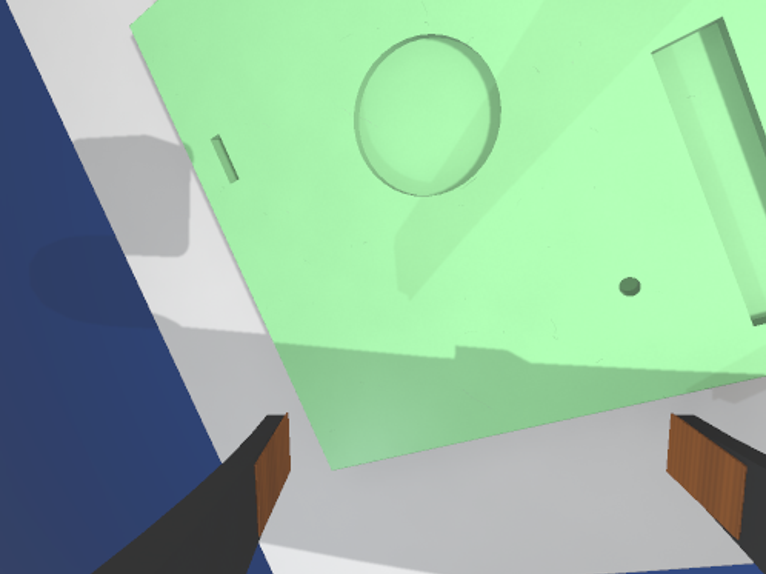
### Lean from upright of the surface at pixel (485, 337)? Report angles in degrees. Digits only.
90

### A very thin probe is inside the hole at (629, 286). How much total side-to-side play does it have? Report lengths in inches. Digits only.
0.2

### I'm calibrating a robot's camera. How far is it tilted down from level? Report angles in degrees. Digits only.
64

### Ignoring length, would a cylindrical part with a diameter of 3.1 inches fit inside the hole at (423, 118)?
No

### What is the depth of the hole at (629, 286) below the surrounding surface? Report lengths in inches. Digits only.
0.3

